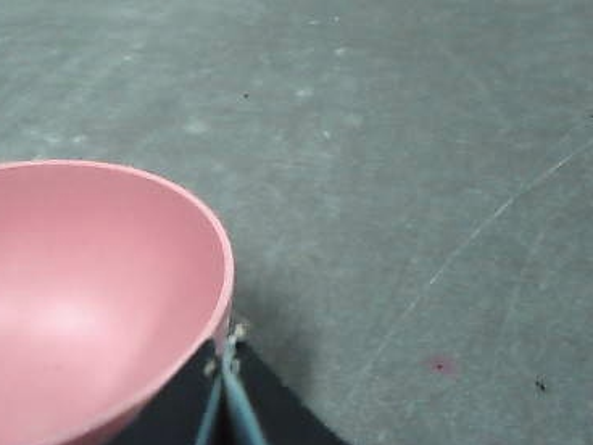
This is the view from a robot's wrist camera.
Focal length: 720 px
I need to know: is the point at (413, 50) nearer the camera than the point at (237, 291) is? Answer yes or no.
Answer:
no
How far into the scene is the point at (416, 336), counting from the camera, in mm? Answer in a sentence.
Answer:
Its depth is about 313 millimetres.
From the camera's point of view, is the point at (23, 297) more than 490 millimetres away? Answer yes or no.
Answer:
no
How far is it from the point at (413, 50) over to the point at (23, 297), in mm? Answer in a sentence.
Answer:
I'd say 395 millimetres.
Depth estimate for the point at (228, 439), please. Report lengths in mm. Answer in a sentence.
Answer:
I'd say 116 millimetres.
the depth at the point at (522, 28), in mm? Tell me briefly.
Answer:
Estimated at 619 millimetres.
how far away is the point at (592, 0) from the camera in this shot
Report lengths in mm. Tell me briefly.
Answer:
Somewhere near 675 millimetres.
